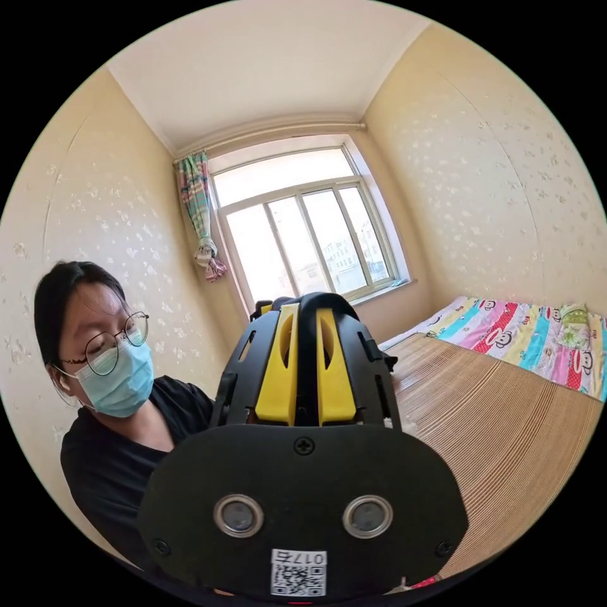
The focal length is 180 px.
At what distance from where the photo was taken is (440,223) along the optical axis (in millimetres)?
1557

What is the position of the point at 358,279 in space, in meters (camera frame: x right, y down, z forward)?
(0.713, -0.388, 2.258)

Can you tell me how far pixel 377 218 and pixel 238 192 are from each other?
6.127ft

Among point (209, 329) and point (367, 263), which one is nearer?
point (209, 329)

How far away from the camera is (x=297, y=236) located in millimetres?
2086

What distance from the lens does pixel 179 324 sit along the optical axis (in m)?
1.16

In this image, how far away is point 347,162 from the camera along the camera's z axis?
79.92 inches

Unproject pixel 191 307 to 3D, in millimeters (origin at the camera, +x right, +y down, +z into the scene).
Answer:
(-1010, -16, 1409)

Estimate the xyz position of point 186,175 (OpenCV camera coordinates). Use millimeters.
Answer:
(-1346, -1526, 1414)

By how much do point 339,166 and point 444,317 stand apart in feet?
7.73

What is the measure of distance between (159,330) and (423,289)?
2811mm

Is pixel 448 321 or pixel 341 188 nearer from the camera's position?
pixel 448 321

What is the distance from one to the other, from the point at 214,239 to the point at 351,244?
1.68 m

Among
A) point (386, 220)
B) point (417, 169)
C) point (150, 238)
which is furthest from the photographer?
point (386, 220)

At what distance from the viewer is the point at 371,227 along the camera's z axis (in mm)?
2208

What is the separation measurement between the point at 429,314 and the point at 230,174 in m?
3.29

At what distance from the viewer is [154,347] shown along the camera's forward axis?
815 mm

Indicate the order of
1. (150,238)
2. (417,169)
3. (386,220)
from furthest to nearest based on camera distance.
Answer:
1. (386,220)
2. (417,169)
3. (150,238)

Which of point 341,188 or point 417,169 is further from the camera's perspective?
point 341,188

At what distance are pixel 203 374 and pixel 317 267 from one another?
1.70m

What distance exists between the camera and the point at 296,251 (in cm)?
211.0

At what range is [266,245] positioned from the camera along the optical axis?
203.1 cm

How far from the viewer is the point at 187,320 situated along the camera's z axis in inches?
50.76
